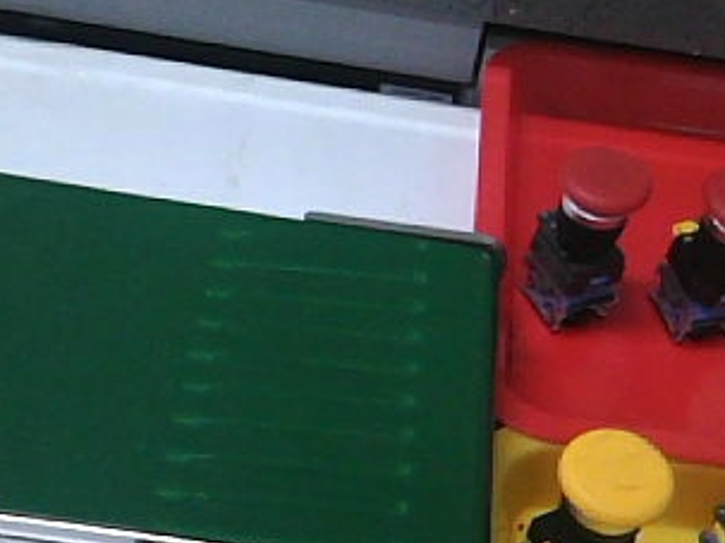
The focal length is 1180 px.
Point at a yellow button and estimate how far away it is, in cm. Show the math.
Location: (613, 474)
Endpoints: (592, 431), (640, 528)
Apparent size = sqrt((640 - 592)**2 + (528 - 431)**2) = 108 px
Real size ~ 3.7 cm
Depth = focal length * real size / apparent size = 1180 * 3.7 / 108 = 40.4 cm
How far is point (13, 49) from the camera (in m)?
0.61
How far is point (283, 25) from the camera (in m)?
0.60
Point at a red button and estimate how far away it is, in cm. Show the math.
Location: (608, 182)
Endpoints: (563, 182), (652, 182)
Apparent size = 652 - 563 = 89 px
Real size ~ 3.6 cm
Depth = focal length * real size / apparent size = 1180 * 3.6 / 89 = 47.7 cm
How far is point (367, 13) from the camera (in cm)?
59.1
